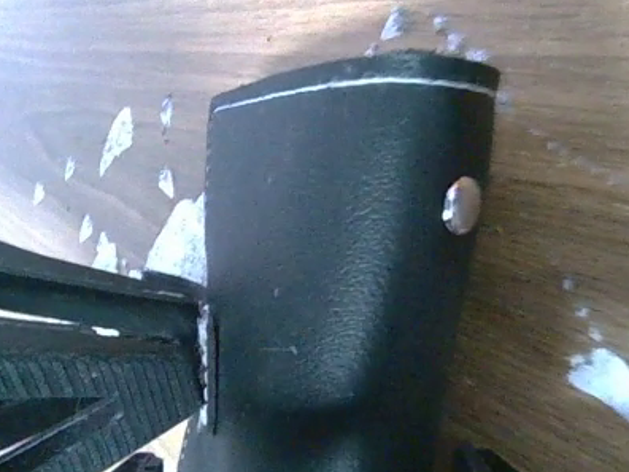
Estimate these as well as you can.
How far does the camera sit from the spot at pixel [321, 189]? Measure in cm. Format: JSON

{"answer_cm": 8.3}

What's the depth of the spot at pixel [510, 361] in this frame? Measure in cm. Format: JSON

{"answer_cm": 9.2}

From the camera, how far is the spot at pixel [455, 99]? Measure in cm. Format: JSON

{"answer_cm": 7.2}

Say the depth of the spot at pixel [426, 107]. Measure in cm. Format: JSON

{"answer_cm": 7.2}

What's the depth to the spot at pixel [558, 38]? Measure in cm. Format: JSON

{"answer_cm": 8.9}

